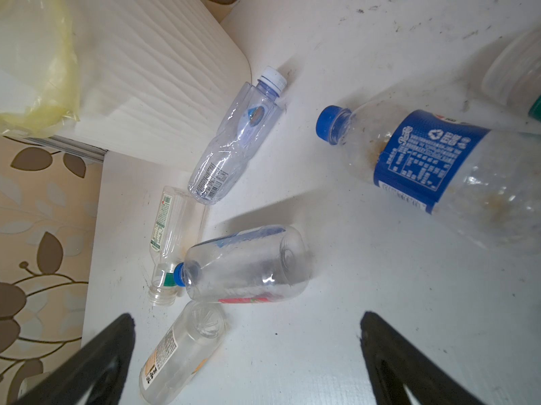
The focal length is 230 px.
Q1. distance left right from fingers to the blue-labelled bottle at column 436, row 164 (meters)? Use a full sentence.
A1. Measured left/right from the fingertips, the blue-labelled bottle at column 436, row 164 sits 0.112 m right.

Q2. Along the gripper's pointing direction, how far is the fingertip plane from the blue-labelled bottle at column 436, row 164 (meters)? Use a full sentence.
A2. The gripper's remaining advance to be level with the blue-labelled bottle at column 436, row 164 is 0.068 m.

Q3. Teleop check: in the wrist view, should I jog up or down to line up with the blue-labelled bottle at column 436, row 164, and how far (meters)? Use a full sentence.
A3. Measured in the wrist cam image, the blue-labelled bottle at column 436, row 164's vertical distance from the end effector's aim line is 0.044 m up.

